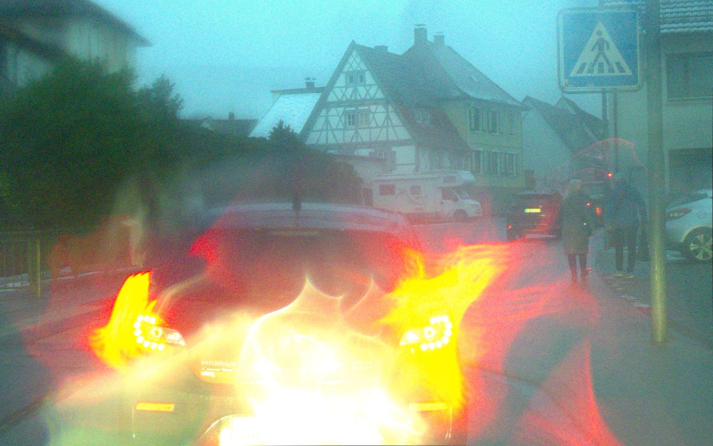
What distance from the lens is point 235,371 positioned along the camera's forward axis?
5.53 m

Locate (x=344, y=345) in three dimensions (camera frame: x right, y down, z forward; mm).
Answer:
(-42, 549, 5547)

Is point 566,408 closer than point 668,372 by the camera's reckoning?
Yes

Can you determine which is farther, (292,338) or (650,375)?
(650,375)

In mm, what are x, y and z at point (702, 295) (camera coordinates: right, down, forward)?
(4796, 1049, 17549)

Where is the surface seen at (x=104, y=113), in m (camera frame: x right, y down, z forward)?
(-5.74, -2.39, 29.20)

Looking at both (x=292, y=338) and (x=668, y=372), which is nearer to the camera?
(x=292, y=338)

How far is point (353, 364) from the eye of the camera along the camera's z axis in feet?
18.2

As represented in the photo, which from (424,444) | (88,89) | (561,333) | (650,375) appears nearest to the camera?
(424,444)

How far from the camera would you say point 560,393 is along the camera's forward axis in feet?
32.7

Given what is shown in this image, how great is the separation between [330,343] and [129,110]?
2477 centimetres

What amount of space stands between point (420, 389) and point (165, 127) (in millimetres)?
25483

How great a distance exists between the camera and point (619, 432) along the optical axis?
321 inches

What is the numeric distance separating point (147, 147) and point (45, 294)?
34.6 feet

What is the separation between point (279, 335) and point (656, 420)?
12.8 ft

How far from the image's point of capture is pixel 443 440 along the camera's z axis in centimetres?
552

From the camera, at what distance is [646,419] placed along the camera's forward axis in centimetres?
853

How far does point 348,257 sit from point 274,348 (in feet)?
1.74

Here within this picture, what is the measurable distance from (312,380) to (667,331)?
290 inches

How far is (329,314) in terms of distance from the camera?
5.56 meters

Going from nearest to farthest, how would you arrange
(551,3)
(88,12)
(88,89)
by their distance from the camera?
(551,3) → (88,89) → (88,12)

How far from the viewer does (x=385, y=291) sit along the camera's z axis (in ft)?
18.6

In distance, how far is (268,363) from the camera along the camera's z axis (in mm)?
5530
